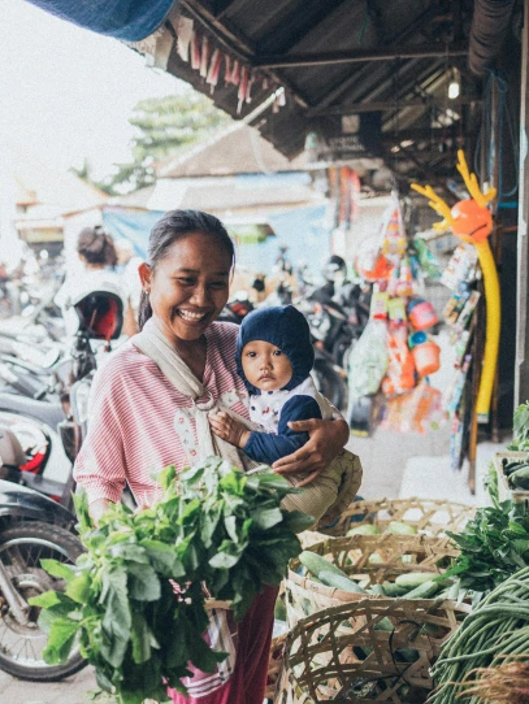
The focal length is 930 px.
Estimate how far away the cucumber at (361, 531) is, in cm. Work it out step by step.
Edges: (346, 533), (379, 529)
Real span: about 14.8 cm
Span in the image = sqrt((379 - 346)^2 + (533 - 529)^2) = 33 px
Distance = focal length * real span / span in the image = 930 * 14.8 / 33 = 417.1 cm
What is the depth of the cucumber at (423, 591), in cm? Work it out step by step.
Edges: (402, 597), (439, 590)
Real span: about 12.7 cm
Span in the image = sqrt((439 - 402)^2 + (597 - 590)^2) = 38 px
Distance = focal length * real span / span in the image = 930 * 12.7 / 38 = 310.8 cm
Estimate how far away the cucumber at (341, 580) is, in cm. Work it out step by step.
Edges: (318, 575), (366, 593)
Real span: about 17.4 cm
Span in the image = sqrt((366 - 318)^2 + (593 - 575)^2) = 51 px
Distance = focal length * real span / span in the image = 930 * 17.4 / 51 = 317.3 cm
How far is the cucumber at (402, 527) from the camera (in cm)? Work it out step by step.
Edges: (387, 527), (418, 529)
Real span: about 13.3 cm
Span in the image = sqrt((418 - 387)^2 + (529 - 527)^2) = 31 px
Distance = focal length * real span / span in the image = 930 * 13.3 / 31 = 399.0 cm
